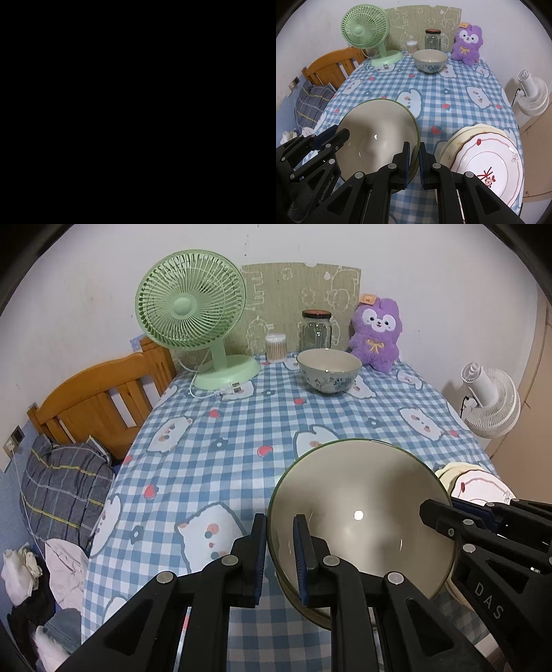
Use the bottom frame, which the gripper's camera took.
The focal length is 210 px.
The green fan at 193,304 or the swab pot at 276,346: which one is farther away from the camera?
a) the green fan
b) the swab pot
Answer: b
depth from camera for the purple plush at 375,334
a) 30.3 in
b) 16.3 in
Answer: b
Find the real distance, not the image one, between the surface at 145,372 and the purple plush at 375,334.
a) 26.0 in
b) 99.6 in
c) 50.9 in
Answer: a
Not the pixel distance, the real one: how far is the swab pot at 276,346 from the green fan at 193,304?
a) 2.6 in
b) 1.4 in
c) 10.0 in
d) 5.1 in
Answer: c
